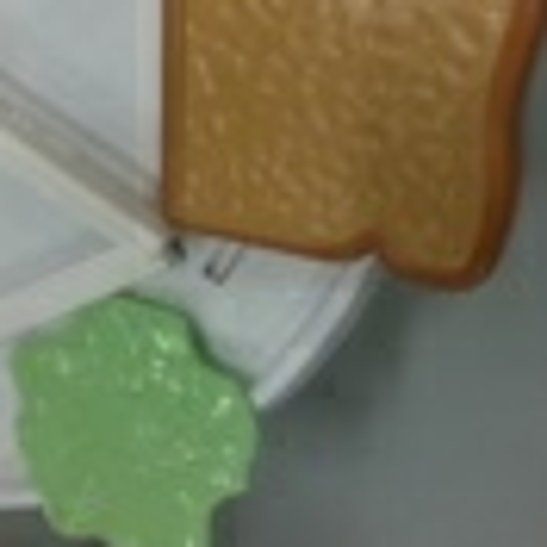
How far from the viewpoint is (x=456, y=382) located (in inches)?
13.18

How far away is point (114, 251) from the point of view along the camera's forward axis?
0.243 m

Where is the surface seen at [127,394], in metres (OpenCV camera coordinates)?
(-0.039, 0.033, 0.255)

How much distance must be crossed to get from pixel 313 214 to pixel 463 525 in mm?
189

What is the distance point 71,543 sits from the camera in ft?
1.329

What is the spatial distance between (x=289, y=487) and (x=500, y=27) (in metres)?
0.231

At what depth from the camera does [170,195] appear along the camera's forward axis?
227 mm

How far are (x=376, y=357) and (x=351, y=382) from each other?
0.047 feet

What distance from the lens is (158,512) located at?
25.8cm

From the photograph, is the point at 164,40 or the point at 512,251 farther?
the point at 512,251

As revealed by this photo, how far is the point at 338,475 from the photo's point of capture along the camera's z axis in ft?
1.184

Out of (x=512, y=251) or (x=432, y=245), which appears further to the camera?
(x=512, y=251)

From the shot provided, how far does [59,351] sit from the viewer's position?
0.260 m

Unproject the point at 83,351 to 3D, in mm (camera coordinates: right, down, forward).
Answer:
(-51, 21, 257)

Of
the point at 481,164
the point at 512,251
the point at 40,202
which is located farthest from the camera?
the point at 512,251

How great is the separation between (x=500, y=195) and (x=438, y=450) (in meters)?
0.174

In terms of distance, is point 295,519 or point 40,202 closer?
point 40,202

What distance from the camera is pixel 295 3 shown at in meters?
0.199

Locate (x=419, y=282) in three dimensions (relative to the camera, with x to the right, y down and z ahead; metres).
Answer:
(0.033, 0.002, 0.208)

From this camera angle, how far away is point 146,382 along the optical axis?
0.253 metres

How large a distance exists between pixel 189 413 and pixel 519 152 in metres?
0.111

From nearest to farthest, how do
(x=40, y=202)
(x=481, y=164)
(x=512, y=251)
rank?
(x=481, y=164) → (x=40, y=202) → (x=512, y=251)

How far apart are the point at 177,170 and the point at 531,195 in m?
0.134
